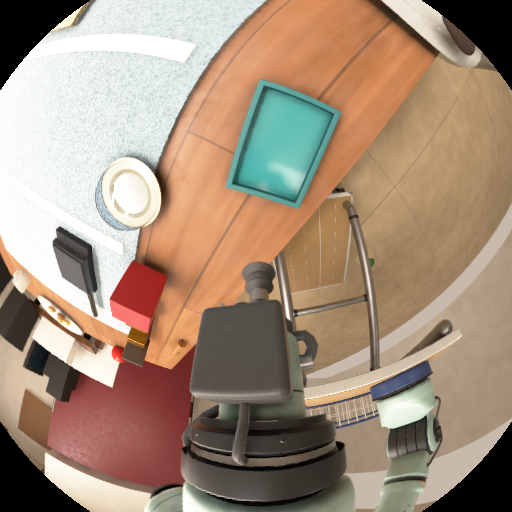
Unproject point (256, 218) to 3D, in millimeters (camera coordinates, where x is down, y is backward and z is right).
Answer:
(-58, -278, 1)

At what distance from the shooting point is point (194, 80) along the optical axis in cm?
14.1

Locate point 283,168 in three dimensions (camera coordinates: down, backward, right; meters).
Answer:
(-0.115, -0.221, 0.036)

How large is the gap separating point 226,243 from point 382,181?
114.8 cm

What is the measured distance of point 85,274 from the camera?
295mm

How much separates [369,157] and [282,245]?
98.6 centimetres

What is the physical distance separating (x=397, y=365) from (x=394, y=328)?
3124 mm

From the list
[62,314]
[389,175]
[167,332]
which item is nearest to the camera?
[167,332]

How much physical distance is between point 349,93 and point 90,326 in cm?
119.1

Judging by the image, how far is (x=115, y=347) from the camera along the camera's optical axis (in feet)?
2.226

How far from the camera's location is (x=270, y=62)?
13.3 cm

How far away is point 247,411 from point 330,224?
104.6 centimetres

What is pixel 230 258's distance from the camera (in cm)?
32.8

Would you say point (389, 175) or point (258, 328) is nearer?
point (258, 328)

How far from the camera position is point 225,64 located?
134 millimetres

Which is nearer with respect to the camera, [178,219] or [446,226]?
[178,219]

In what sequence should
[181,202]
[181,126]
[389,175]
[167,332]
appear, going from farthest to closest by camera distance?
[389,175] > [167,332] > [181,202] > [181,126]

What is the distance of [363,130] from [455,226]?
2.123 meters

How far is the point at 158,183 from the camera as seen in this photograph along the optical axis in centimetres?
21.8

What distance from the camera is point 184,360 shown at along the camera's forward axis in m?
2.003

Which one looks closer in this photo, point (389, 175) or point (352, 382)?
point (352, 382)

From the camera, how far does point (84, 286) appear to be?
31.6 cm

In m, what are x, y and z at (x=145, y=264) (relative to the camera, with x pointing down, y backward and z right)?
(0.018, -0.336, -0.231)
